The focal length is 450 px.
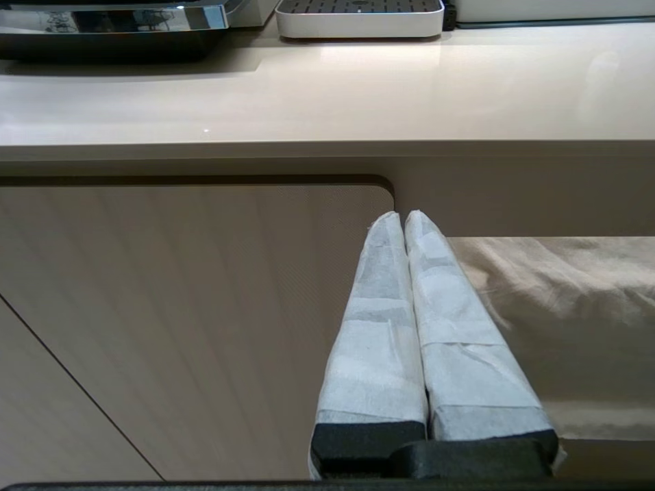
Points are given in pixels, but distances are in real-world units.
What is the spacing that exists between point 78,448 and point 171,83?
0.639m

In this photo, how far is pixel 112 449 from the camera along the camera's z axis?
749 mm

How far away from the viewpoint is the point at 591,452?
0.685 m

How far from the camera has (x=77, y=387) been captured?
0.611m

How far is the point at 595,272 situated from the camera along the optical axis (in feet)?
2.065

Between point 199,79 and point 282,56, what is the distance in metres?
0.094

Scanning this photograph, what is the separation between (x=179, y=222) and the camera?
39.5cm

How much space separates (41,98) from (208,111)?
6.51 inches

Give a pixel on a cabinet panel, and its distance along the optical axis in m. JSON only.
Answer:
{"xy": [153, 307], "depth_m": 0.480}

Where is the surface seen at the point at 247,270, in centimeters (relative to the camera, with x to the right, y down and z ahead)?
(-7.4, 2.4, 43.0)

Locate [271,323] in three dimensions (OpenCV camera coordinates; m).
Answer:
(-0.058, 0.084, 0.484)

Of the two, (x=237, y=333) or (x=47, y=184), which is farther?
(x=237, y=333)

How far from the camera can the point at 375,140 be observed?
13.14 inches

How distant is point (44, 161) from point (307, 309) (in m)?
0.263

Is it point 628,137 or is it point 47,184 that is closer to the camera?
point 628,137

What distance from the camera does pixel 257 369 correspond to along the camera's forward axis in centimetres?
54.9

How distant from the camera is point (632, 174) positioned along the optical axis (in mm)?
336

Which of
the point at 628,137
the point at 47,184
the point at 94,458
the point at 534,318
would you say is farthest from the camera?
the point at 94,458
